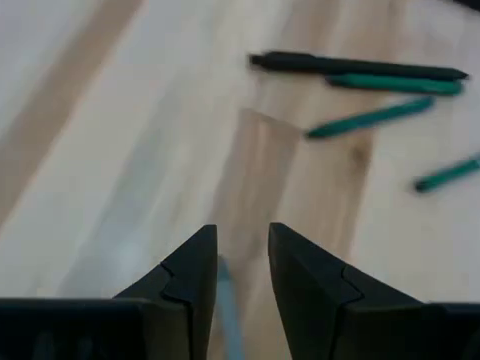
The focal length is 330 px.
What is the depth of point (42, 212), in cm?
16.8
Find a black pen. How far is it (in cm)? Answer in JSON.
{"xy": [274, 60], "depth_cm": 20.2}
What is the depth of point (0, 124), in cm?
18.4
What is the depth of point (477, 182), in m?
0.19
